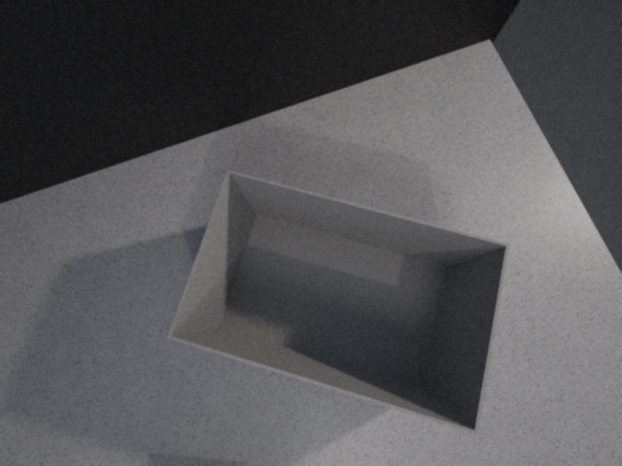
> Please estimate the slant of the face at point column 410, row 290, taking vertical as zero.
90 deg
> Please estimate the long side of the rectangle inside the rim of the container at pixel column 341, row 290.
10.7 in
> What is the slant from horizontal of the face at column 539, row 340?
0 deg
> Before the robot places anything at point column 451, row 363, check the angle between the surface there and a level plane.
90 deg
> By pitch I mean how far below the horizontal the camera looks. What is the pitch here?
77 deg
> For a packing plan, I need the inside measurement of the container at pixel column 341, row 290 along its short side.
6.4 in
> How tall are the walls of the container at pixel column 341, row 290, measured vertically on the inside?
6.0 in
